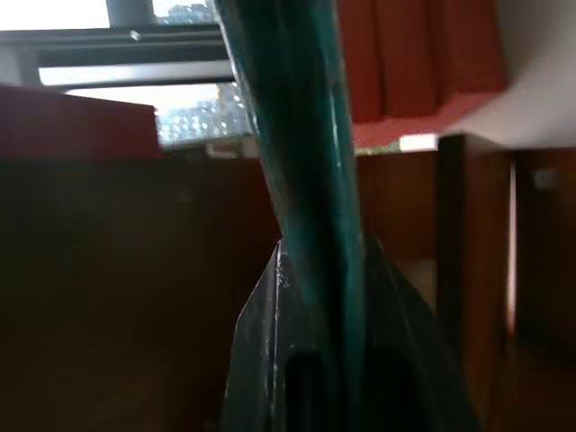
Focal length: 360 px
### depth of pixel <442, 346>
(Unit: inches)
2.4 in

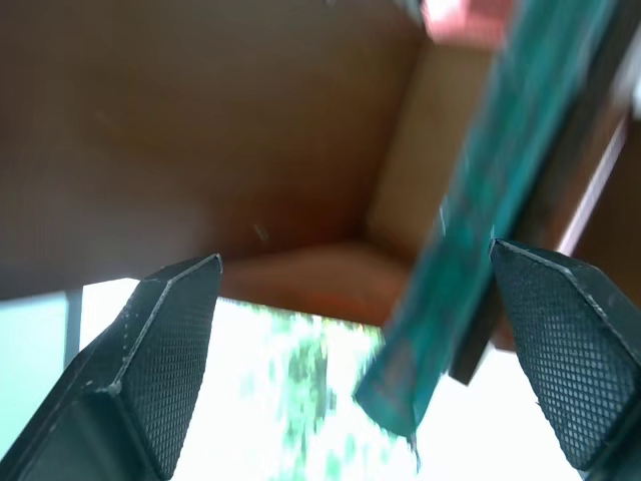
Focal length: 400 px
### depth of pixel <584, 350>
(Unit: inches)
2.7 in

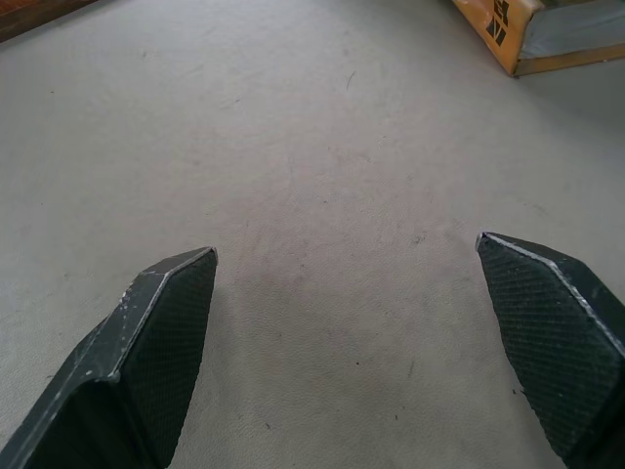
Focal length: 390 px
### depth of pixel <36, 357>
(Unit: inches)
4.0 in

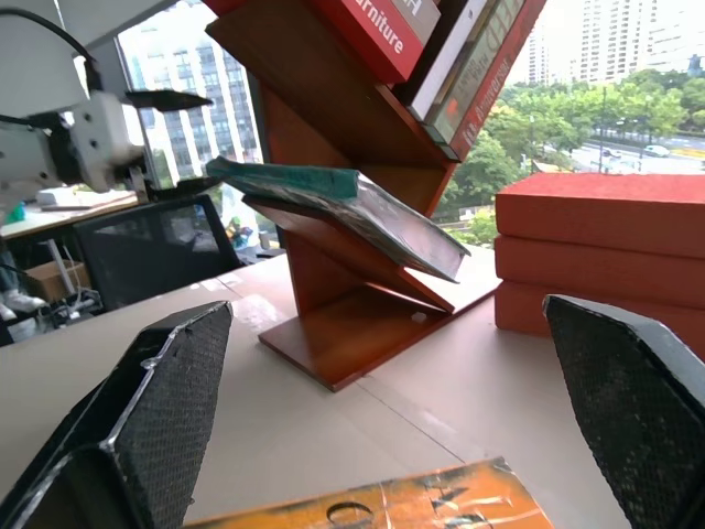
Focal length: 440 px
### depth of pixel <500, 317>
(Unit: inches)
19.3 in

